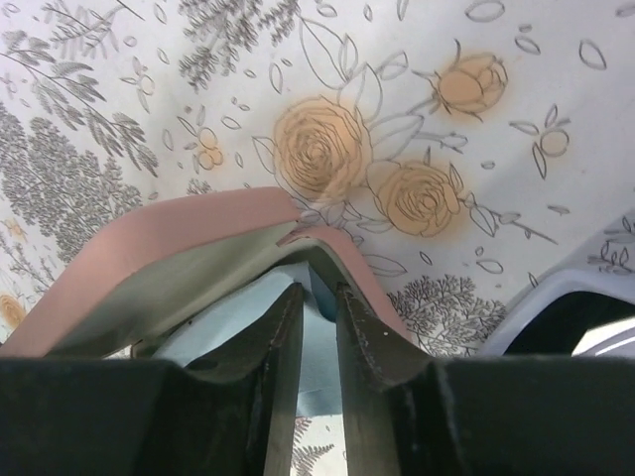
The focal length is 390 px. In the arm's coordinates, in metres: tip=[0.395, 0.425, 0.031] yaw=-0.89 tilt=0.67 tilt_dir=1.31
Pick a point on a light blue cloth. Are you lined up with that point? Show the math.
Light blue cloth: at (228, 316)
Spot straight below the gripper: (320, 289)
Error right in the image: about -0.044 m
Error up in the image: about -0.021 m
Image right, in the arm's axes = (cos(yaw), sin(yaw)) = (cos(-0.89), sin(-0.89)) = (0.629, -0.777)
Image up, in the arm's axes = (-sin(yaw), cos(yaw)) = (0.777, 0.629)
Move = error right * image right + error up * image up = -0.044 * (0.629, -0.777) + (-0.021) * (0.777, 0.629) = (-0.044, 0.021) m
Goal = tip + move = (0.395, 0.425) + (-0.044, 0.021) = (0.351, 0.446) m
Length of the move = sqrt((-0.044)^2 + 0.021^2) = 0.049 m
Lined up (within 0.02 m)? 0.049 >= 0.02, so no
